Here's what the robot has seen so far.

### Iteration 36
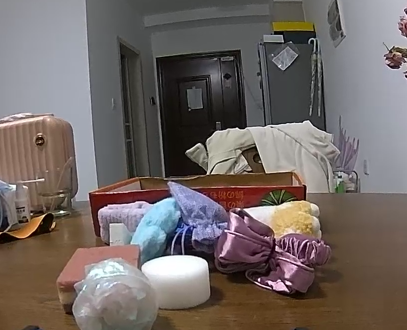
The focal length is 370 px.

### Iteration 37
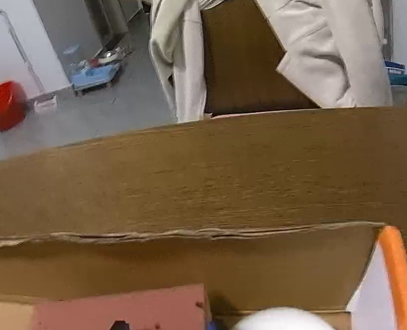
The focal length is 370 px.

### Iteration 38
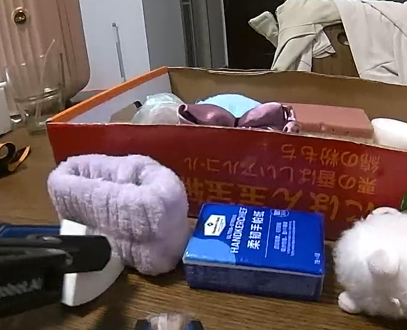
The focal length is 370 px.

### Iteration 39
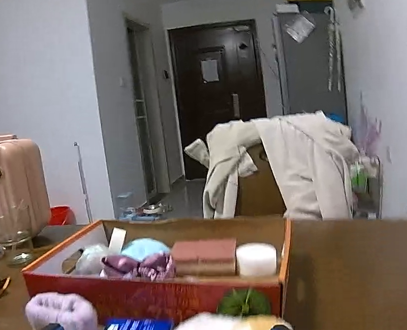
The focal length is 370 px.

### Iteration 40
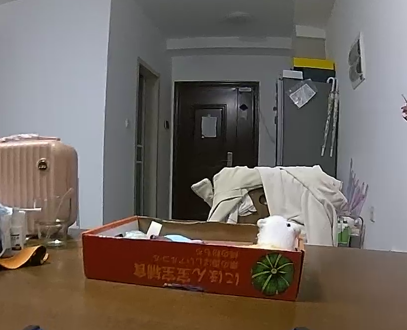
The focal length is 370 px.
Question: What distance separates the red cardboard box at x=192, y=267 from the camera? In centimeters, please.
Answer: Its depth is about 50.3 centimeters.

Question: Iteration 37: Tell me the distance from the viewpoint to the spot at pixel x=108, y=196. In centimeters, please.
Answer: I'd say 30.7 centimeters.

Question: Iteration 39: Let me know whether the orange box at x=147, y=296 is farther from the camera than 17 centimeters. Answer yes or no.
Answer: yes

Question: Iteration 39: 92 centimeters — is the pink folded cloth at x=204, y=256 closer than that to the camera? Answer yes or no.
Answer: yes

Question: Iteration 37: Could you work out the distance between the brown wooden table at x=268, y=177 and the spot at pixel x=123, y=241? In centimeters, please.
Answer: 14.8 centimeters

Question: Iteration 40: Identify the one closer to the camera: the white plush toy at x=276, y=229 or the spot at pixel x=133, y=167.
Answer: Should be the white plush toy at x=276, y=229.

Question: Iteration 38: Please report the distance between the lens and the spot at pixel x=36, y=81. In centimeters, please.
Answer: The camera is 53.0 centimeters from the spot at pixel x=36, y=81.

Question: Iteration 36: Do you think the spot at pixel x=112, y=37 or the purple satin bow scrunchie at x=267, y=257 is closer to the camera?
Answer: The purple satin bow scrunchie at x=267, y=257 is closer to the camera.

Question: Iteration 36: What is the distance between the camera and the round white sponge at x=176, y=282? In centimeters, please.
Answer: That's 29.6 centimeters.

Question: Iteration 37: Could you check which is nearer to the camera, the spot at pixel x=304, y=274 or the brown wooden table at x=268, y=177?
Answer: the spot at pixel x=304, y=274

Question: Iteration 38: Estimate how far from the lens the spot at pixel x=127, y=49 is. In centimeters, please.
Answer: That's 279.2 centimeters.

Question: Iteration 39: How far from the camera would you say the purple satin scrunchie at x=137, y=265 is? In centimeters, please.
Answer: Roughly 49.5 centimeters.

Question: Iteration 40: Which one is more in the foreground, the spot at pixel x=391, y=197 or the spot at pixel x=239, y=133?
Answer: The spot at pixel x=391, y=197, it seems.

